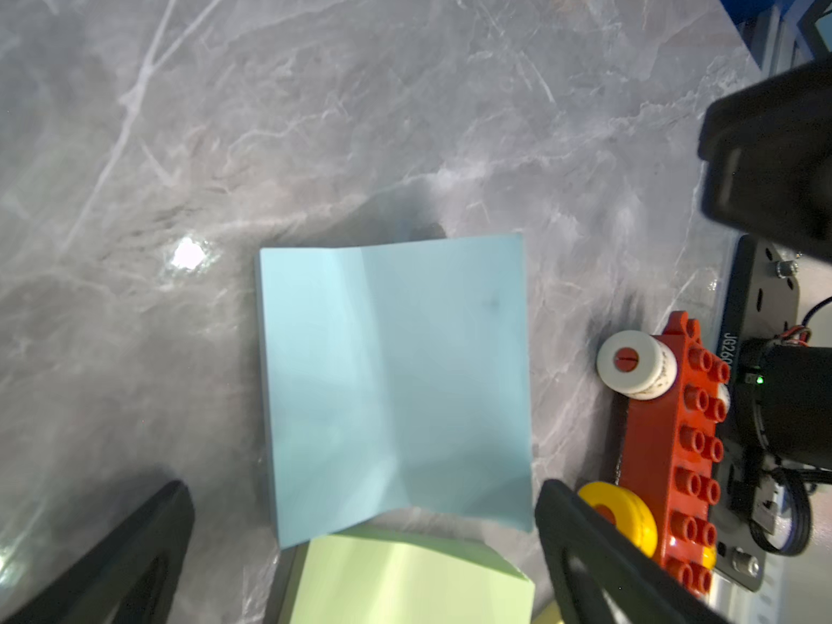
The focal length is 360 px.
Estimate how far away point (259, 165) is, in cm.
11.4
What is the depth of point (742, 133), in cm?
6.2
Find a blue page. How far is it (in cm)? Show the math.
Pixel: (394, 337)
Endpoints: (389, 245), (404, 506)
Size in the image = √((404 − 389)² + (506 − 245)²) = 261 px
True size ≈ 7.9 cm
Depth = focal length × true size ÷ size in the image = 360 × 7.9 ÷ 261 = 10.9 cm
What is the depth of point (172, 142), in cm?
10.4
